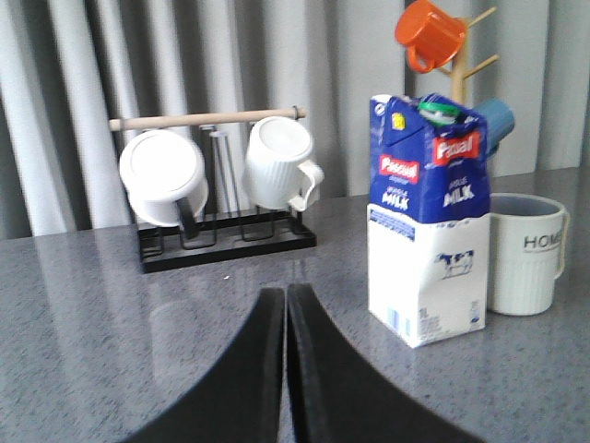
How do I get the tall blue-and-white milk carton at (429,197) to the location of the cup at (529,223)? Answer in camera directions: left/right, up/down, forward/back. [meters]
0.098 m to the right / 0.021 m down / 0.051 m forward

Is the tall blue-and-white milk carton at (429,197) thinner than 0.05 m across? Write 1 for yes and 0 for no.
0

